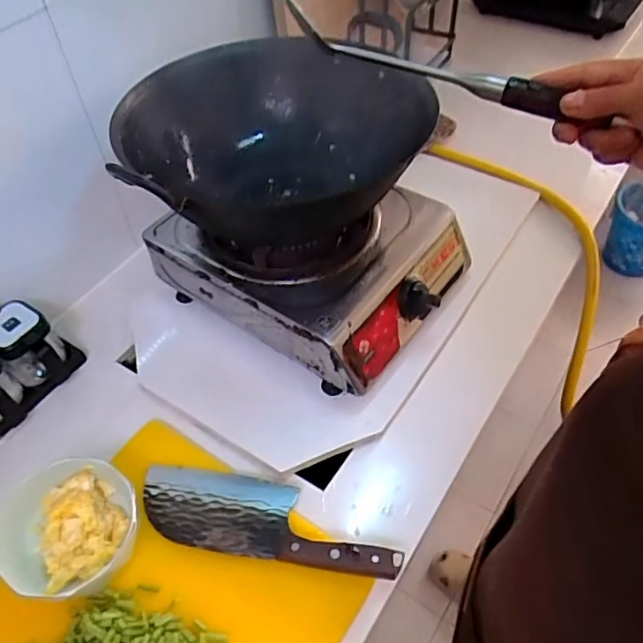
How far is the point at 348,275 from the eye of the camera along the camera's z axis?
0.700 metres

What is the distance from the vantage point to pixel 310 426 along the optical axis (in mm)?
683

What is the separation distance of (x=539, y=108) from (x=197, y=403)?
0.506 meters

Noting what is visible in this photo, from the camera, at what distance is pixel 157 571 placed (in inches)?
22.68

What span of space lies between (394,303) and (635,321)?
5.039 feet

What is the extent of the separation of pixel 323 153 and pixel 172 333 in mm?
329

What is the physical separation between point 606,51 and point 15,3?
1.235 m

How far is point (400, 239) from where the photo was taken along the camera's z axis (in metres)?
0.753

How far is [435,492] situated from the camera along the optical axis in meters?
0.684

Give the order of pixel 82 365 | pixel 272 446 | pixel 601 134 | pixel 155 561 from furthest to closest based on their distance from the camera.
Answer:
pixel 82 365 → pixel 272 446 → pixel 155 561 → pixel 601 134

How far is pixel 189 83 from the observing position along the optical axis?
2.497 feet

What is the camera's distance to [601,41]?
131.6cm

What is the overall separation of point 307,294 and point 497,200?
1.559ft

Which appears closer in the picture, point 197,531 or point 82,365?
point 197,531

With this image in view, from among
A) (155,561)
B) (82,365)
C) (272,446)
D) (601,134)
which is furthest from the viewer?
(82,365)

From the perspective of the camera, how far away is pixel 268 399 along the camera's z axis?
2.318 feet

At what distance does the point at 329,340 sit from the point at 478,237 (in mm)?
471

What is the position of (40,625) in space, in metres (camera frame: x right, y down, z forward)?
(-0.285, 0.308, 0.543)

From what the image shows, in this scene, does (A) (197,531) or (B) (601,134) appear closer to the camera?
(B) (601,134)

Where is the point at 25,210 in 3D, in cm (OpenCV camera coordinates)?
(-43.7, -16.3, 81.1)

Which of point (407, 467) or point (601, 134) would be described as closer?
point (601, 134)

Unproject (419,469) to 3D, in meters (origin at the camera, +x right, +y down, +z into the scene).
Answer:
(0.121, 0.184, 0.692)

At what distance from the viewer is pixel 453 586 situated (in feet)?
4.241
